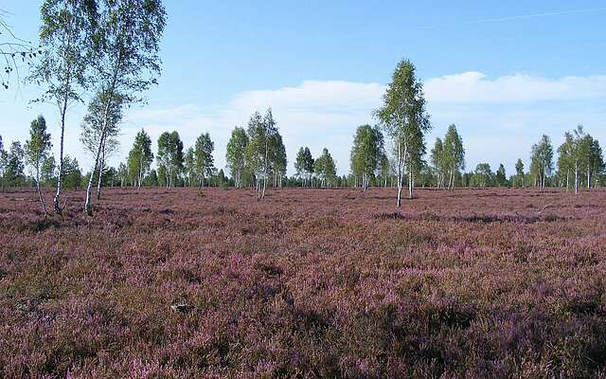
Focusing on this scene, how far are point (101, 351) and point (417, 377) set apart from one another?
137 inches

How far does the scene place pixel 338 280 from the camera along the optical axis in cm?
795

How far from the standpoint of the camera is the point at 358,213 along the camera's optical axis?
23141 mm

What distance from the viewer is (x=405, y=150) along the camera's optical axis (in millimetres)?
34062

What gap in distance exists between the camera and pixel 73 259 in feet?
31.6

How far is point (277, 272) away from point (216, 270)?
1.37m

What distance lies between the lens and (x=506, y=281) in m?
7.66

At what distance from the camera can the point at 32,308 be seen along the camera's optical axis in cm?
622

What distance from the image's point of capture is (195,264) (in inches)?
368

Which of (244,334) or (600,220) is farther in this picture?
(600,220)

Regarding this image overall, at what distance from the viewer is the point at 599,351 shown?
14.7 feet

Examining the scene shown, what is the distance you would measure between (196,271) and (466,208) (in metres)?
25.3

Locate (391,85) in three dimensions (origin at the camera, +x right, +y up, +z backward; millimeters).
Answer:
(7673, 8987, -34688)

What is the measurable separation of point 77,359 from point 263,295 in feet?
10.1

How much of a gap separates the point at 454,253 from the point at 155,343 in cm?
869

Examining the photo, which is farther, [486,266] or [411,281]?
[486,266]

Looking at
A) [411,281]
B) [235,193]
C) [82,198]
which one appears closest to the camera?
[411,281]

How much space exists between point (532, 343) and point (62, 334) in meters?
5.66

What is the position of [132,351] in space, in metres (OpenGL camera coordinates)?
(-1.96, -1.86, -4.59)

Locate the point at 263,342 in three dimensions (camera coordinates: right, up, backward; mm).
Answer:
(-464, -1805, -4723)

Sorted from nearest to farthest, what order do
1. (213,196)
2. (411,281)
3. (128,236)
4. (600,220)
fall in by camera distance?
1. (411,281)
2. (128,236)
3. (600,220)
4. (213,196)

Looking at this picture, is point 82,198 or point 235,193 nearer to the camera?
point 82,198

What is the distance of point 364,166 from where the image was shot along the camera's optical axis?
69.3m
